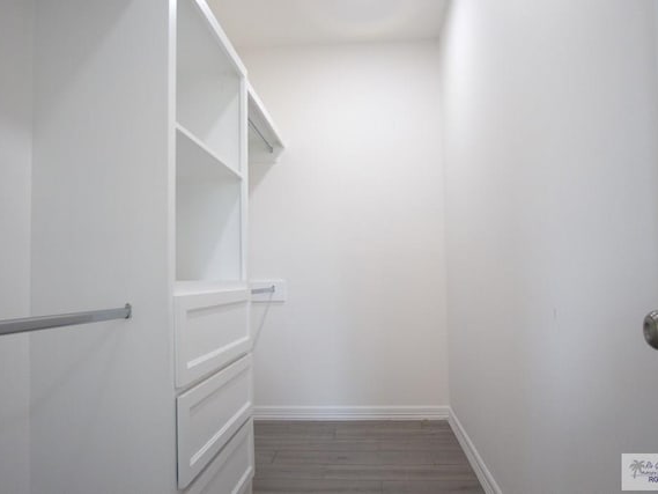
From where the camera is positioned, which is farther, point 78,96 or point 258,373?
point 258,373

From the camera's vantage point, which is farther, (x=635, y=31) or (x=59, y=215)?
(x=59, y=215)

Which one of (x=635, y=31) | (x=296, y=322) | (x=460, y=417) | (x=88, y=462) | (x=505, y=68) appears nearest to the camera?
(x=635, y=31)

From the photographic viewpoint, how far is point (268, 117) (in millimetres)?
2287

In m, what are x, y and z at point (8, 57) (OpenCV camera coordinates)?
(-0.85, -0.50, 1.11)

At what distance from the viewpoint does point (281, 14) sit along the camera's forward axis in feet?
8.01

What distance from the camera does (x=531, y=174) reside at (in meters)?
1.19

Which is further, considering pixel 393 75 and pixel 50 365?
pixel 393 75

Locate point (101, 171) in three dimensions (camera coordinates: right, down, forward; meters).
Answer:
(-0.63, -0.21, 1.14)

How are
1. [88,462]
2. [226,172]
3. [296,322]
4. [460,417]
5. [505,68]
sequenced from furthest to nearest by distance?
[296,322]
[460,417]
[226,172]
[505,68]
[88,462]

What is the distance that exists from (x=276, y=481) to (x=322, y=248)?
1.35 metres

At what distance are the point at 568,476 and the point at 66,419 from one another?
4.26ft

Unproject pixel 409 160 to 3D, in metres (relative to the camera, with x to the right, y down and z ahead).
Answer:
(0.53, -0.57, 2.66)

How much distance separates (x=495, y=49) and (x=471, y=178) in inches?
22.8

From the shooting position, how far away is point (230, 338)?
1.51m

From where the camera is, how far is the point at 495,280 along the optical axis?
157 cm

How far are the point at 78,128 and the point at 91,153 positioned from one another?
0.08 metres

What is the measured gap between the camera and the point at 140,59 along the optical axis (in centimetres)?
113

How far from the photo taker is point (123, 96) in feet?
3.74

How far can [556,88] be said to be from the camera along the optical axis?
1.03 meters

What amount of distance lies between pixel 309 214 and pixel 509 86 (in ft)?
5.13

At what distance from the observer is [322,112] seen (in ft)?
8.93

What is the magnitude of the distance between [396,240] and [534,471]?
162 cm
